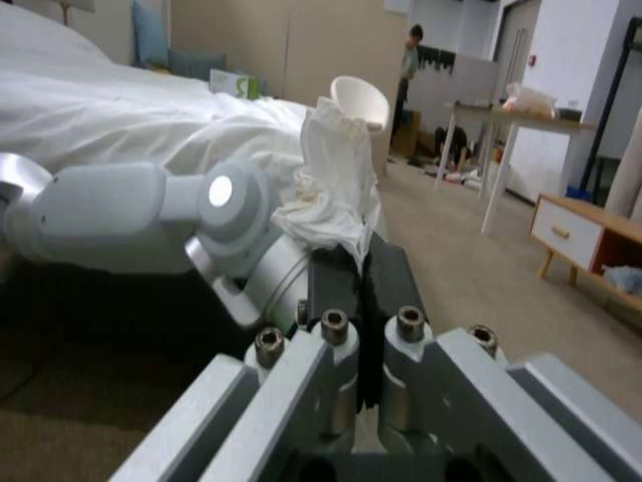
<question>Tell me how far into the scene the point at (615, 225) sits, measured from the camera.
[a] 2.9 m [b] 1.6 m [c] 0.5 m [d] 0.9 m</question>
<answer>b</answer>
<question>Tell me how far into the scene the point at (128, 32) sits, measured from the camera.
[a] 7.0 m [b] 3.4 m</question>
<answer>b</answer>
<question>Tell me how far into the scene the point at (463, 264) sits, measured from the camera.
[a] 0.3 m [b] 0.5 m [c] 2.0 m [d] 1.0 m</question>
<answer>c</answer>
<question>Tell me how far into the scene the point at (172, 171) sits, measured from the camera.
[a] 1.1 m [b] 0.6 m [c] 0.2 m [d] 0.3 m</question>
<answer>b</answer>
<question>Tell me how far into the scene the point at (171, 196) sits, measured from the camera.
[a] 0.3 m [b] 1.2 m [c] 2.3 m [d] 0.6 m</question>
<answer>a</answer>
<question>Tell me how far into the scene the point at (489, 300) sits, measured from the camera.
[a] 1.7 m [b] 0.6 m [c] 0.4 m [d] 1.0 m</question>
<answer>a</answer>
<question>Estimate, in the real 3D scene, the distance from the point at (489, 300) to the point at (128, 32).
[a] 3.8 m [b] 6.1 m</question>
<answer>a</answer>
